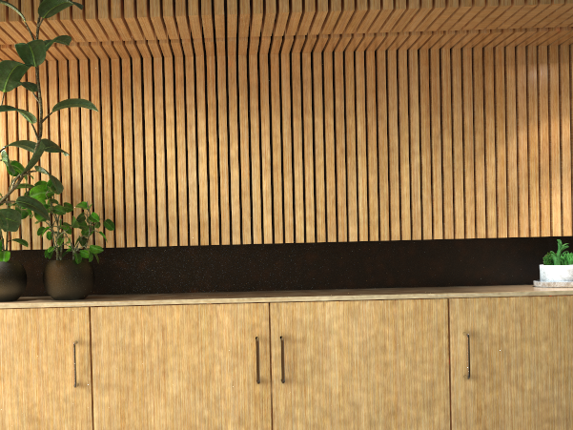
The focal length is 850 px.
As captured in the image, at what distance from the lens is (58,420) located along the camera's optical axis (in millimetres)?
5652

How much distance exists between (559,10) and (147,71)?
287 centimetres

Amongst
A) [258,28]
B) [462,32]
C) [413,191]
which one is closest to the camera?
[258,28]

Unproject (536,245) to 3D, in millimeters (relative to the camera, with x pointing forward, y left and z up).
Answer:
(6740, -1921, -242)

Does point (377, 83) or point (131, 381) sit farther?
point (377, 83)

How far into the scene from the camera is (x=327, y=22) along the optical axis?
5.60 m

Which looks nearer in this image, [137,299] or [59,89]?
[137,299]

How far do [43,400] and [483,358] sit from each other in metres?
3.03

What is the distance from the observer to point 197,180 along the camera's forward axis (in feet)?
21.6

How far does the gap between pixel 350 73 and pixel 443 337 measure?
2.08 meters

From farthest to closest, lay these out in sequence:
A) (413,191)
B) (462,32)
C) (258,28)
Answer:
1. (413,191)
2. (462,32)
3. (258,28)

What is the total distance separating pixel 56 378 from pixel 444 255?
309cm

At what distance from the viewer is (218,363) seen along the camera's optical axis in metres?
5.74

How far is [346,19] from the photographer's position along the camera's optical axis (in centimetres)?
556

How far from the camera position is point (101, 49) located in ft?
19.8

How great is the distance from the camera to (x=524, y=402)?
5874 millimetres

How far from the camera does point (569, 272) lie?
6259mm

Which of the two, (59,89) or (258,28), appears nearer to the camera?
(258,28)

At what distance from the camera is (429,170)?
256 inches

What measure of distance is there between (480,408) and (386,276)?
4.22ft

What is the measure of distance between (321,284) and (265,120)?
1.34 metres

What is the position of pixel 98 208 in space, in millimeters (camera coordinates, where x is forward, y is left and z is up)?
(6322, 1422, 53)

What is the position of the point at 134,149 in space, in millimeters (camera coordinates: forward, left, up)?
(6355, 1146, 498)
